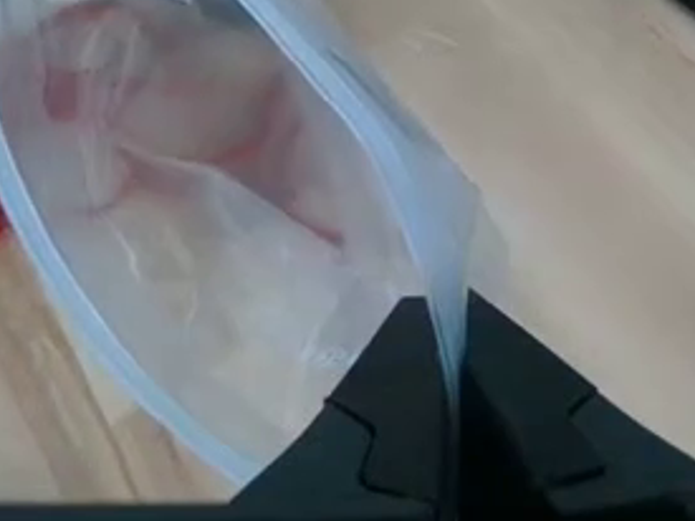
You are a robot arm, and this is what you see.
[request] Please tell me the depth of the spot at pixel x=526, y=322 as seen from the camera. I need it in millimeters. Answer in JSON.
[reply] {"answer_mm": 238}
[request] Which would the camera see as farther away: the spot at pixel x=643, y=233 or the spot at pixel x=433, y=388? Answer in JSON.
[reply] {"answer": "spot at pixel x=643, y=233"}
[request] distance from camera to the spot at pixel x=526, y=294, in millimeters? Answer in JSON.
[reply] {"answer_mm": 241}
